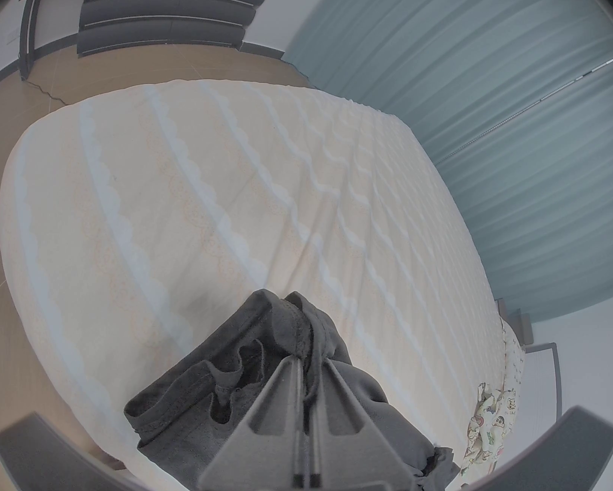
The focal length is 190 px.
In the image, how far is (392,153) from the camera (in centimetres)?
52.6

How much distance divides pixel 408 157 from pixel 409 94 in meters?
0.944

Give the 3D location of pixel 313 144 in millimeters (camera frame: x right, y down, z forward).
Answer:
(12, -160, 293)

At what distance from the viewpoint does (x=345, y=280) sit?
0.222 metres

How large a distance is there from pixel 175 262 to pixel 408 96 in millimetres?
1672

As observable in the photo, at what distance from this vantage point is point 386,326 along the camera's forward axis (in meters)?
0.236

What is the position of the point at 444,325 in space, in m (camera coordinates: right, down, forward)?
(0.299, 0.168, 0.346)

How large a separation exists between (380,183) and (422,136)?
1241mm

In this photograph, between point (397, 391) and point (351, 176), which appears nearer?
point (397, 391)

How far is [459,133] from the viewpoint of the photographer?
1.009m

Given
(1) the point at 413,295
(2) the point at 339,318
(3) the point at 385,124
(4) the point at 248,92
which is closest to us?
(2) the point at 339,318

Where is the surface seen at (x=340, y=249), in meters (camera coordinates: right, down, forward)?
(0.042, 0.005, 0.236)

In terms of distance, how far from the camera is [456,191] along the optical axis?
3.904 feet

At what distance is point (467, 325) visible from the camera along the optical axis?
45.4 centimetres

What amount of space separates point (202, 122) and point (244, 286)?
186 millimetres

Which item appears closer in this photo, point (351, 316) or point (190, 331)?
point (190, 331)

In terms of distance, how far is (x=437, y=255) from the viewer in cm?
43.7

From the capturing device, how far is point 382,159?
0.452 m

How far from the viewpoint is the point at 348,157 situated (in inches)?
13.19

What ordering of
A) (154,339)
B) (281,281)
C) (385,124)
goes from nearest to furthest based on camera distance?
(154,339), (281,281), (385,124)

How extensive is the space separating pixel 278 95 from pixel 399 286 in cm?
37.0

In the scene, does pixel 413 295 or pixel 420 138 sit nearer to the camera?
pixel 413 295

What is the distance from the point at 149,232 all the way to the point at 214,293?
2.71 inches
